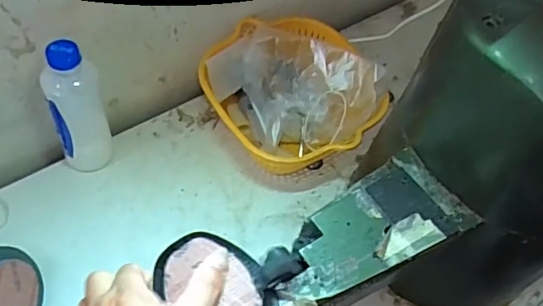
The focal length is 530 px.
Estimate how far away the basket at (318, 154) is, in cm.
64.9
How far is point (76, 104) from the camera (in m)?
0.542
